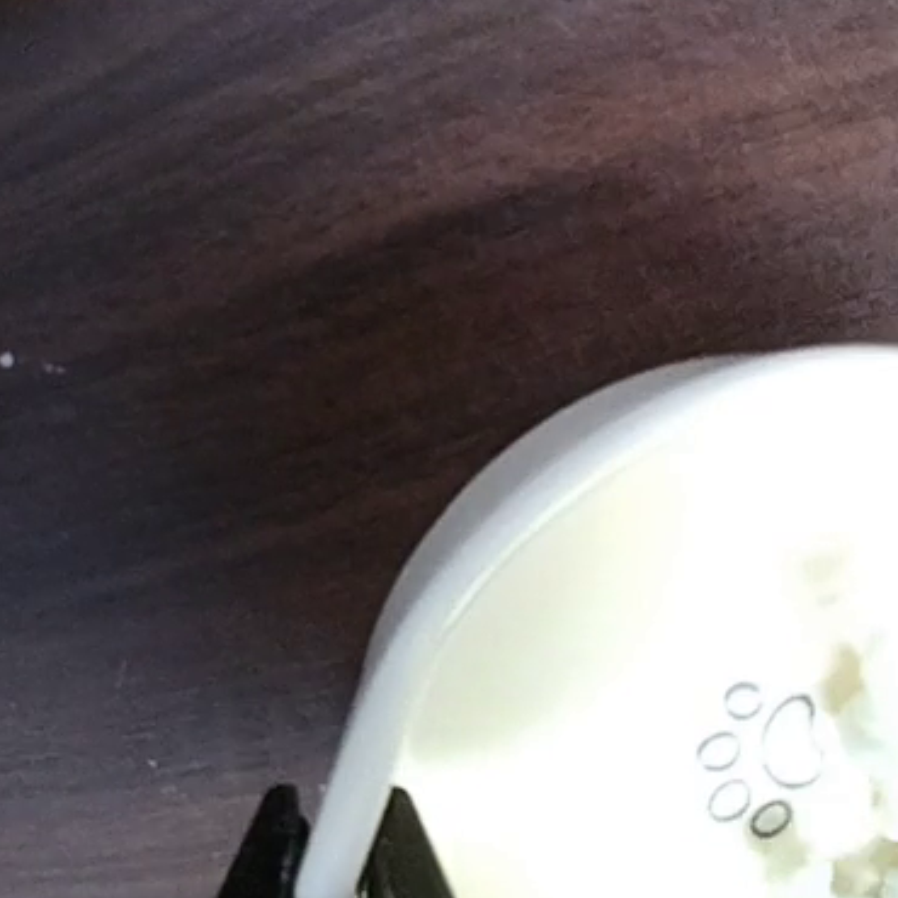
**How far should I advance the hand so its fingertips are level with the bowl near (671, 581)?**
0.022m

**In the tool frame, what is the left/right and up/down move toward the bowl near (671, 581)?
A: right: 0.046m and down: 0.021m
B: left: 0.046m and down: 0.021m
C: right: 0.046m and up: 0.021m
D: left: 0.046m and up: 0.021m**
C

